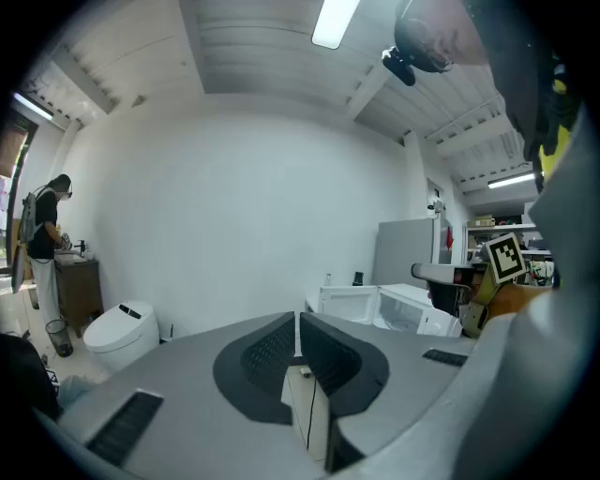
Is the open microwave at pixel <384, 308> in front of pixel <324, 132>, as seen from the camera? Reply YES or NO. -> YES
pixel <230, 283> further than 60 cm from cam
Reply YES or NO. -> YES
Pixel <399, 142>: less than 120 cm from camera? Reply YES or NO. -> NO
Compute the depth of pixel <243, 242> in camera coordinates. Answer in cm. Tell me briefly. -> In this image, the depth of pixel <243, 242> is roughly 106.6 cm.
